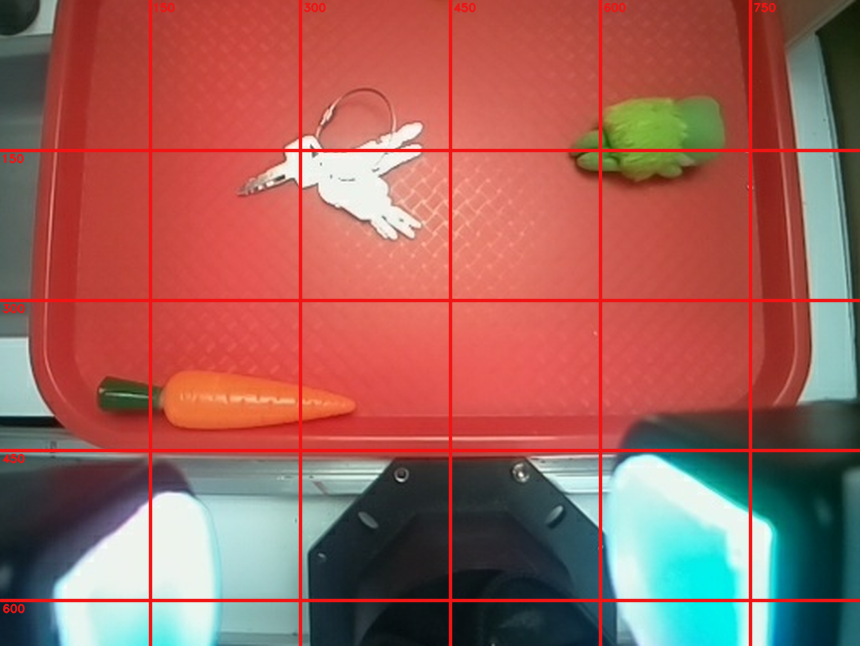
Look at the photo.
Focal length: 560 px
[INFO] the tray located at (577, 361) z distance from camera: 29.7 cm.
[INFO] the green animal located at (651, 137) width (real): 4.2 cm.
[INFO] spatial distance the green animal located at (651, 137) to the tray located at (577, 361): 12.2 cm.
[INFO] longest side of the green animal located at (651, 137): 7.5 cm.
